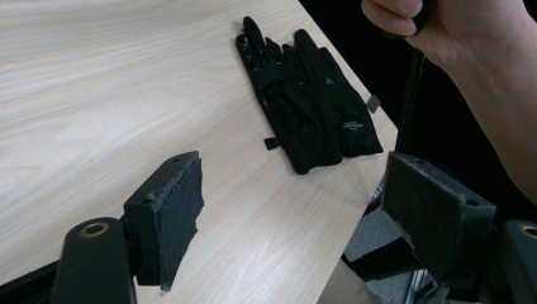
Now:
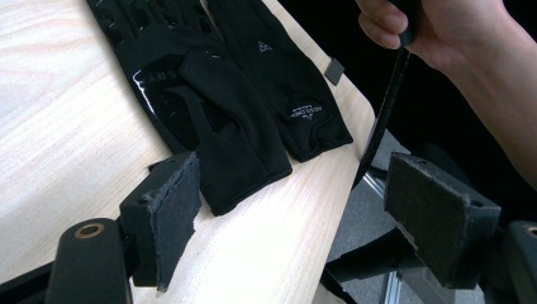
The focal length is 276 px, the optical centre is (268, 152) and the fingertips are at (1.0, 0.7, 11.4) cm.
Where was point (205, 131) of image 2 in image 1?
[294, 126]
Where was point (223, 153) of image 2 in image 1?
[303, 140]
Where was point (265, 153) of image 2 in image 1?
[327, 145]
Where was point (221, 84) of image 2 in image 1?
[303, 100]
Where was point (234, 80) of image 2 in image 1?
[311, 99]
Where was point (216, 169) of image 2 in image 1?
[300, 147]
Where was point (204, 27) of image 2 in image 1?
[295, 65]
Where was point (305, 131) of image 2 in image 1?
[352, 138]
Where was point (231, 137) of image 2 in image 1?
[307, 132]
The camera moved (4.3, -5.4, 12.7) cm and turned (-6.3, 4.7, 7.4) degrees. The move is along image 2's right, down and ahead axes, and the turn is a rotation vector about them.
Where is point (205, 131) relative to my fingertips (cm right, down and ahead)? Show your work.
Match in image 1: (294, 126)
Lens distortion: small
Without the rotation = (294, 126) rotated by (6.3, -4.7, -7.4) degrees = (266, 93)
Disparity in x = 266 - 205 = 61 px
Pixels from centre = 266 - 268 = -2 px
Depth = (focal length * move right - pixels from centre * move ahead) / disparity = (276 * 4.3 - (-2) * 12.7) / 61 = (1186.8 - (-25.4)) / 61 = 1212.2 / 61 = 19.9 cm
Right of the camera = (x - centre x) * depth / focal length = (205 - 268) * 19.9 / 276 = -4.5 cm
Down from the camera = (y - centre y) * depth / focal length = (131 - 152) * 19.9 / 276 = -1.5 cm
From the fingertips = (right, down, depth) - fingertips = (-4.5, -1.5, 19.9) - (1.0, 0.7, 11.4) = (-5.5, -2.2, 8.5) cm
Is that point where the fingertips would close? no
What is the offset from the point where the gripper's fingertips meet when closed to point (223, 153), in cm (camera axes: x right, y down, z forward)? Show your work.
Match in image 1: (303, 140)
Lens distortion: small
Without the rotation = (303, 140) rotated by (6.3, -4.7, -7.4) degrees = (277, 107)
Disparity in x = 277 - 223 = 54 px
Pixels from centre = 277 - 268 = 9 px
Depth = (focal length * move right - pixels from centre * move ahead) / disparity = (276 * 4.3 - 9 * 12.7) / 54 = (1186.8 - 114.3) / 54 = 1072.5 / 54 = 19.9 cm
Right of the camera = (x - centre x) * depth / focal length = (223 - 268) * 19.9 / 276 = -3.2 cm
Down from the camera = (y - centre y) * depth / focal length = (153 - 152) * 19.9 / 276 = 0.1 cm
From the fingertips = (right, down, depth) - fingertips = (-3.2, 0.1, 19.9) - (1.0, 0.7, 11.4) = (-4.2, -0.6, 8.5) cm
Is that point where the fingertips would close? no
